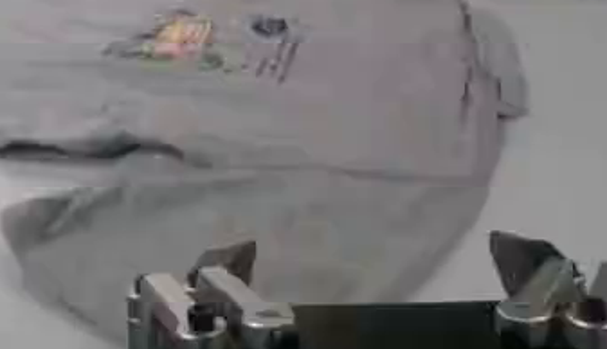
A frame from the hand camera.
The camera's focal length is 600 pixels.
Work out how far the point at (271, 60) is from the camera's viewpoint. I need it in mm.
about 476 millimetres
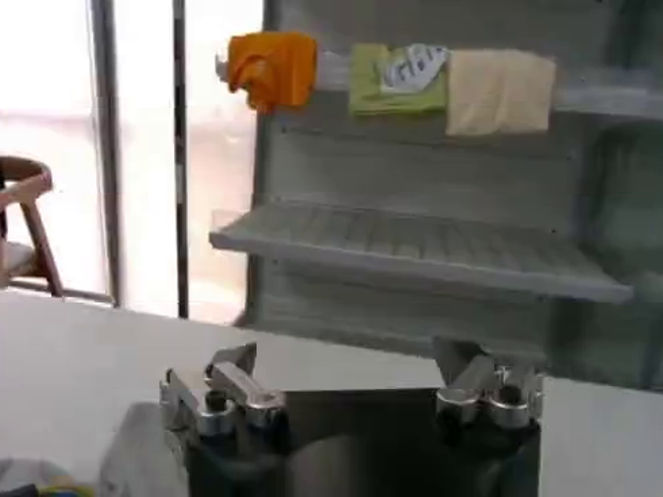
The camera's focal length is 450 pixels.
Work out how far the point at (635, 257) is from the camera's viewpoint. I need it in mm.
about 915 millimetres
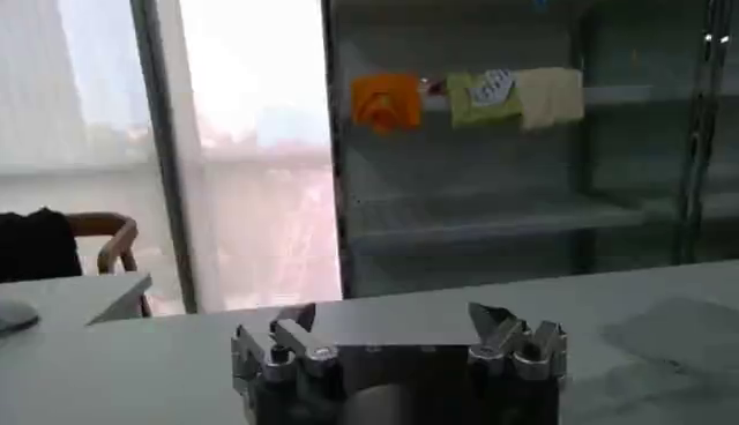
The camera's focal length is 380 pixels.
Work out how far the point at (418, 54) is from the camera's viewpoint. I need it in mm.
about 1370 millimetres
